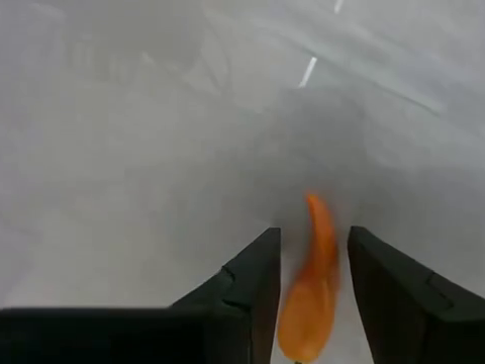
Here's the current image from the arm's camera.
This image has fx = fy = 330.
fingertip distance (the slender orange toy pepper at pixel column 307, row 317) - 27 millimetres.
